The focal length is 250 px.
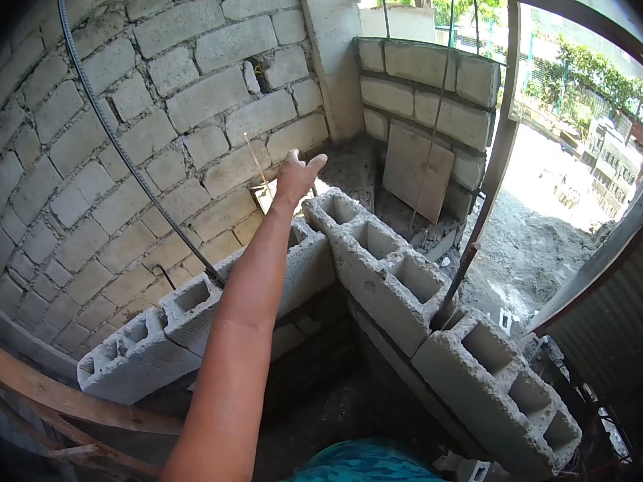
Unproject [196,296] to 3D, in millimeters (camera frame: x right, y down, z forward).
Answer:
(-263, 115, 465)

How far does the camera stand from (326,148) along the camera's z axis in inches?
60.52

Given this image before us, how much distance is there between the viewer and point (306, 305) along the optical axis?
62.6 centimetres

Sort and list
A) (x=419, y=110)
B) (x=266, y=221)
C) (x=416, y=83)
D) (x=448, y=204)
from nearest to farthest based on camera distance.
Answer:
(x=266, y=221) → (x=416, y=83) → (x=419, y=110) → (x=448, y=204)

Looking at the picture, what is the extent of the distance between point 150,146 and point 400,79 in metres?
1.250

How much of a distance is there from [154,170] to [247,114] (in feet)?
1.812

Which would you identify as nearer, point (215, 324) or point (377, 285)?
point (215, 324)

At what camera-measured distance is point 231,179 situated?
127.9 centimetres

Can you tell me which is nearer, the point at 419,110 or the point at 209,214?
the point at 419,110

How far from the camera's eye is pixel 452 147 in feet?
3.243

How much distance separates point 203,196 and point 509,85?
1.562 m

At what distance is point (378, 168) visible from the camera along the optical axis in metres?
1.444

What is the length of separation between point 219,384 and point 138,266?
4.651 feet

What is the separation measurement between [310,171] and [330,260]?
21.4 cm

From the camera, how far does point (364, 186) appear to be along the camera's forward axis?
3.933 feet

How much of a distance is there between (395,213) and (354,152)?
44.7cm

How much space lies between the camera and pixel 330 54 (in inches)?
41.42

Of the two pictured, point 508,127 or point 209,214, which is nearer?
point 508,127

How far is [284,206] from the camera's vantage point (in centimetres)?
40.4

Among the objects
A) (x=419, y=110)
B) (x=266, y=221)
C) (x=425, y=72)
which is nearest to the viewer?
(x=266, y=221)

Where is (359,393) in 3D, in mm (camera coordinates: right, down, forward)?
(212, 852, 1188)

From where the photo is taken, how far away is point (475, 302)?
1353 mm

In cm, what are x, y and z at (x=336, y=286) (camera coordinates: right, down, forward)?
(3.9, 12.1, 64.6)
